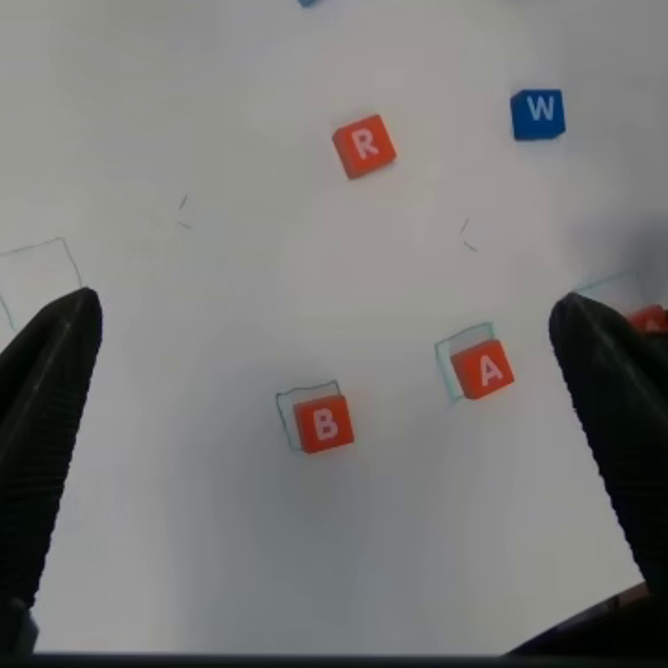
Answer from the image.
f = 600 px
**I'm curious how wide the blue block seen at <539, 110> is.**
Around 3.5 centimetres.

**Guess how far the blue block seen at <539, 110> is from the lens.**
Around 39.5 centimetres.

